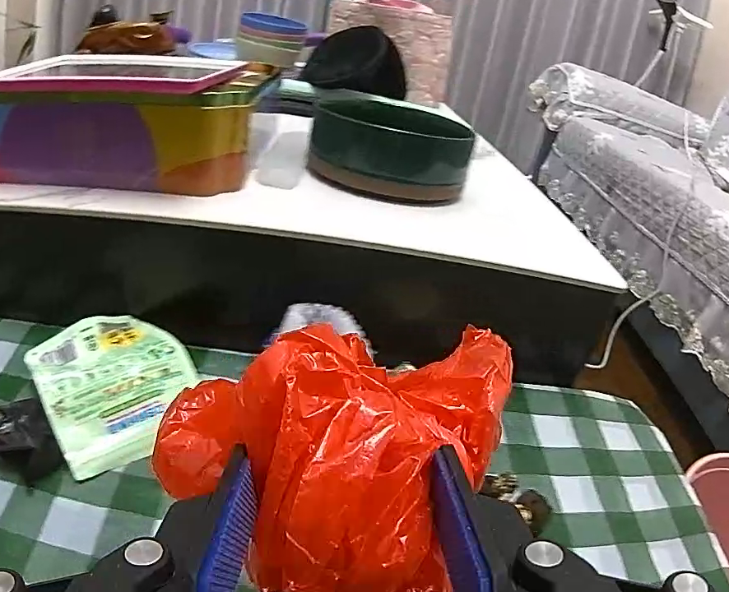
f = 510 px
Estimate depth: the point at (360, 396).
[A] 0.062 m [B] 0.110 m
B
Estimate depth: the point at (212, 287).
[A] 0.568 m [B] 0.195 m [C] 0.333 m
C
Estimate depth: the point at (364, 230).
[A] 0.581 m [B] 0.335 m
B
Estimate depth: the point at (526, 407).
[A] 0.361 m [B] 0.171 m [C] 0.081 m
A
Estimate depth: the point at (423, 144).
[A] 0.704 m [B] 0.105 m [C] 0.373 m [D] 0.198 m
C
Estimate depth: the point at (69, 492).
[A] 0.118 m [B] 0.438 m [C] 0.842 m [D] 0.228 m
D
